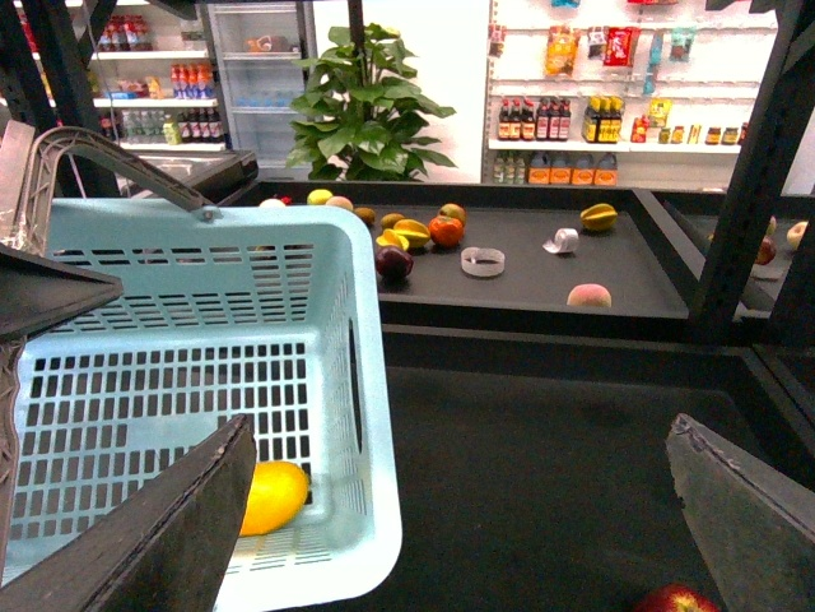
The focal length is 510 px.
Operator: Where does the basket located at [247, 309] sit laterally compared with the fingertips in inches? A rough figure will do. Leave out the unit. Positive means right.
Robot: -7
Operator: By how much should the gripper move forward to bring its tips level with the basket in inches? A rough figure will do. Leave out the unit.
Robot: 15
